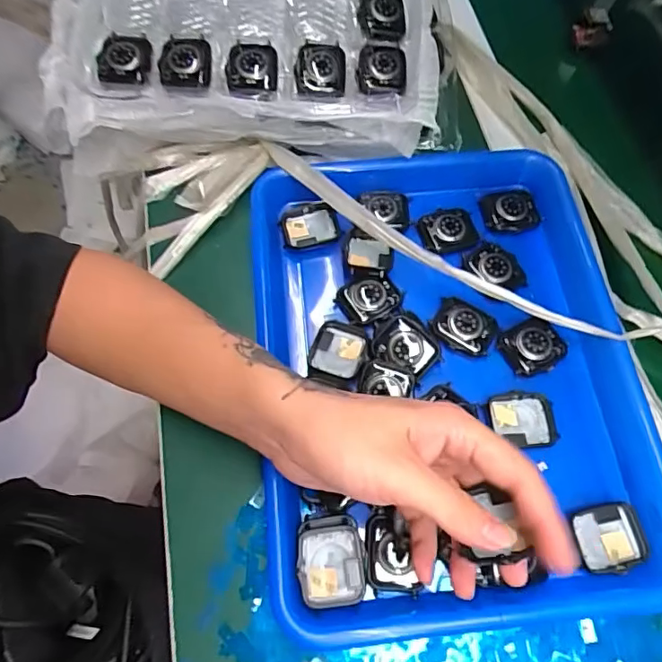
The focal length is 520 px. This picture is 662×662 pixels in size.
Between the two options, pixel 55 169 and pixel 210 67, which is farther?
pixel 55 169

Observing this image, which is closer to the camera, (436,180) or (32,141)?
(436,180)

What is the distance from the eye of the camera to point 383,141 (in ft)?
1.34

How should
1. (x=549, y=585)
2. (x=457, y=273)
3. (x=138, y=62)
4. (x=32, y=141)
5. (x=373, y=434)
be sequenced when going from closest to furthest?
(x=373, y=434)
(x=549, y=585)
(x=457, y=273)
(x=138, y=62)
(x=32, y=141)

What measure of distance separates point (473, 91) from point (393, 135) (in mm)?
157

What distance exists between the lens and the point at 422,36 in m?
0.41

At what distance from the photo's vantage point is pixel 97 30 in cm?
41.1

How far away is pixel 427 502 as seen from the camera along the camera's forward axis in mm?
230

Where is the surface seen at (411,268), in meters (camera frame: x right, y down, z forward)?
(0.059, -0.046, 0.381)

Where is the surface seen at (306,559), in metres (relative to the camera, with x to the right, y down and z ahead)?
(-0.015, 0.137, 0.310)

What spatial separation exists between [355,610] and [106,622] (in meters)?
0.23

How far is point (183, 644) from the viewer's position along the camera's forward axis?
0.31 m

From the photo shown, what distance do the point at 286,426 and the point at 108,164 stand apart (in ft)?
0.99

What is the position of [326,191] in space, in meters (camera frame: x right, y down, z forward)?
(-0.003, -0.108, 0.399)

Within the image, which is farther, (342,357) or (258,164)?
(258,164)

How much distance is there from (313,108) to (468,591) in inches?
13.31

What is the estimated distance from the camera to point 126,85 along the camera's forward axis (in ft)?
1.27

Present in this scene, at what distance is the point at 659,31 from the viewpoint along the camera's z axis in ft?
2.54

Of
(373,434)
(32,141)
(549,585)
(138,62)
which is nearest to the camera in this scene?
(373,434)

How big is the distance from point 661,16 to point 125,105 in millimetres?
781

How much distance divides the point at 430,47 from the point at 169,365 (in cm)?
31.4

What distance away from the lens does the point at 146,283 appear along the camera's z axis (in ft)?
1.12

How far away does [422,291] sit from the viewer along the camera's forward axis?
39.3 centimetres
